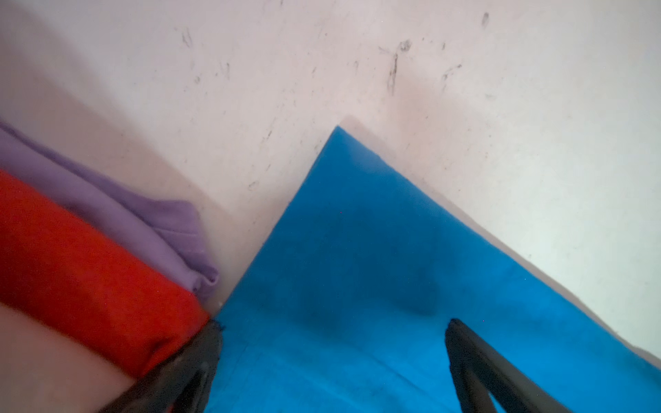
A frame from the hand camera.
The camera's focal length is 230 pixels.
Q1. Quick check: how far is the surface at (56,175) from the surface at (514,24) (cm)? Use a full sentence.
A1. The surface at (56,175) and the surface at (514,24) are 19.9 cm apart.

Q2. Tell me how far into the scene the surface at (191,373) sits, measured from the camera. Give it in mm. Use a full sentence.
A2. The range from the camera to the surface at (191,373) is 77 mm.

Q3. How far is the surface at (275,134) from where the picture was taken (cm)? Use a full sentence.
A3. The surface at (275,134) appears at a camera distance of 9.8 cm.

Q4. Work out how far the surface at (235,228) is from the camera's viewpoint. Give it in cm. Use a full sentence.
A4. The camera is separated from the surface at (235,228) by 9.8 cm.

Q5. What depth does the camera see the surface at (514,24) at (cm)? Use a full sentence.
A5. The depth of the surface at (514,24) is 11.1 cm.

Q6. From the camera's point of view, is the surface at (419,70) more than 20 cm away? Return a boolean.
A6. False

